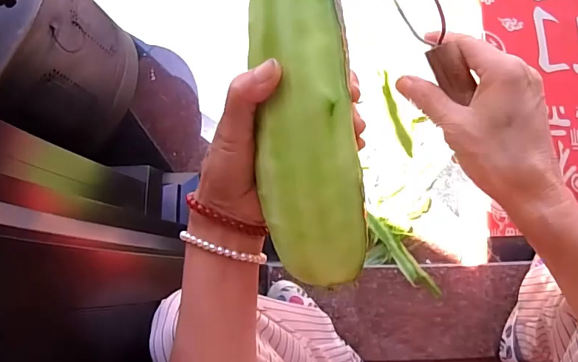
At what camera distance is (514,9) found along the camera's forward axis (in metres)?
0.789

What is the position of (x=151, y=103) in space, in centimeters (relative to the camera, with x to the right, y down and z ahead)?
(-30.2, -16.2, 93.8)

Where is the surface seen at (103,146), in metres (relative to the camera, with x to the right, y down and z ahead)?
(-0.393, -0.069, 0.894)

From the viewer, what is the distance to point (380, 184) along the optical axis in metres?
0.767

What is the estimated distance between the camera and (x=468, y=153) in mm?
234

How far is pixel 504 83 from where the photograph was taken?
0.728 feet

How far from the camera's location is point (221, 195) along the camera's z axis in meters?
0.288

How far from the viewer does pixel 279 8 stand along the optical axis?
0.244m

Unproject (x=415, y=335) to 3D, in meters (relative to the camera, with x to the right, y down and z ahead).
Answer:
(0.195, 0.248, 0.680)

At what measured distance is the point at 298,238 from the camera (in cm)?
26.5

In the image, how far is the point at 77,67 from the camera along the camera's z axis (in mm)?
747

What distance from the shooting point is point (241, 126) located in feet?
0.848
